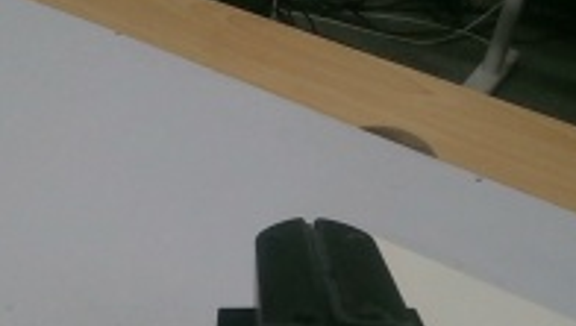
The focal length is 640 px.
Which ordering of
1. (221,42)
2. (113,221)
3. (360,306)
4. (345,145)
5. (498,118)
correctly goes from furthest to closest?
(221,42) → (498,118) → (345,145) → (113,221) → (360,306)

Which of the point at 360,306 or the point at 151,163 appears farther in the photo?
the point at 151,163

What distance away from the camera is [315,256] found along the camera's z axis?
0.303 feet

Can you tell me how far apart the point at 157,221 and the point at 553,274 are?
147mm

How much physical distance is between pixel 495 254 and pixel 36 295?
0.542ft

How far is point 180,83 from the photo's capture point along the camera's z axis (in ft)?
1.029

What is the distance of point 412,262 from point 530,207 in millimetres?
88

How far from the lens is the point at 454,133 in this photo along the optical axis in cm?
33.6

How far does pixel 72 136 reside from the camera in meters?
0.272

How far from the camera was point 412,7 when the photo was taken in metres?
1.968

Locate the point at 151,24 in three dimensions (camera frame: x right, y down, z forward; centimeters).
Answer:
(-8.5, -8.4, 39.8)

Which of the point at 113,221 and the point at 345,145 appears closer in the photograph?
the point at 113,221

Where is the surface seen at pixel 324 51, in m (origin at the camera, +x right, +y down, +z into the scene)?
(0.021, -0.065, 0.392)

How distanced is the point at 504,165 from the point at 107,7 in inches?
10.18

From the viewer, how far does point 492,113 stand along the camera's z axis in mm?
358

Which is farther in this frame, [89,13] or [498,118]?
[89,13]

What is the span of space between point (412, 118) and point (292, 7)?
160.4cm

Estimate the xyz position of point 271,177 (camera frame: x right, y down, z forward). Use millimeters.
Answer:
(-7, 6, 264)

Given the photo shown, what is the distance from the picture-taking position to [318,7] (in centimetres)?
190.7

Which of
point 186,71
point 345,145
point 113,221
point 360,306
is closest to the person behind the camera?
point 360,306

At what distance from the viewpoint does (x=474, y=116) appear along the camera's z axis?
352 mm

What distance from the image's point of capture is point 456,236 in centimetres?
24.7

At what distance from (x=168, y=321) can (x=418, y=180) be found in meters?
0.124
